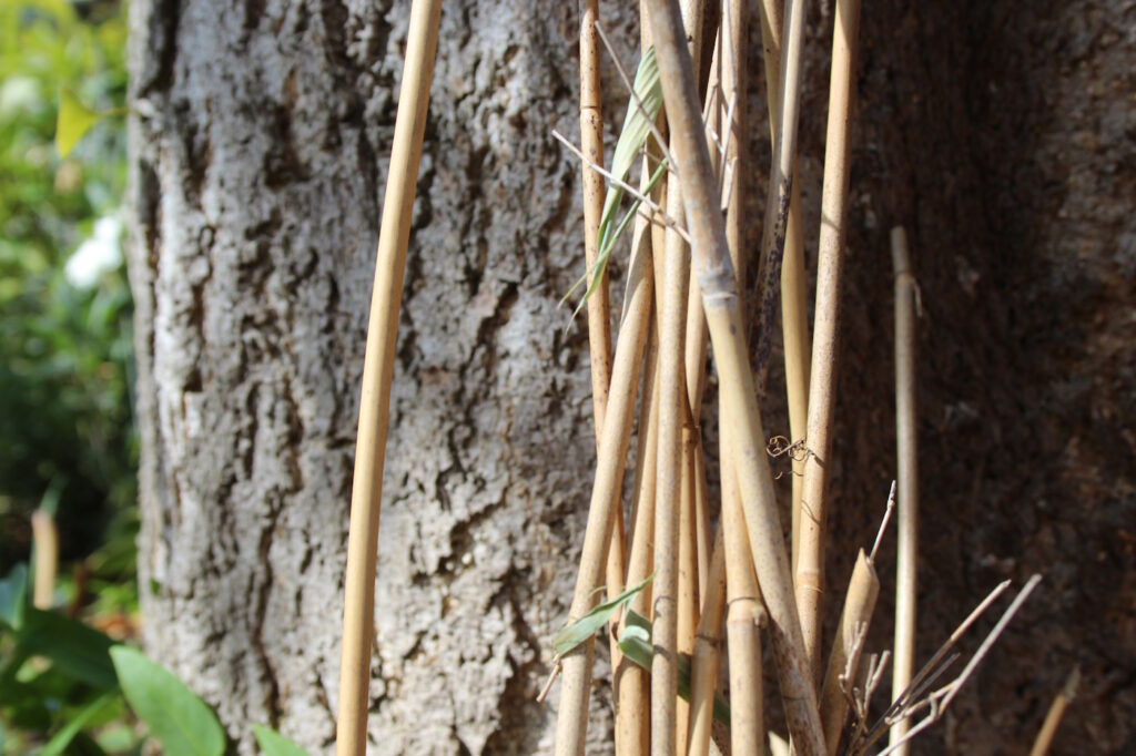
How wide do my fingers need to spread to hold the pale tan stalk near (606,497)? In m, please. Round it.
0.01 m
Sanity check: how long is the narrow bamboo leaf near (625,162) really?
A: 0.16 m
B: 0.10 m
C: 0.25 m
B
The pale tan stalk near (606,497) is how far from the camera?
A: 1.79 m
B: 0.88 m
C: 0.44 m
C
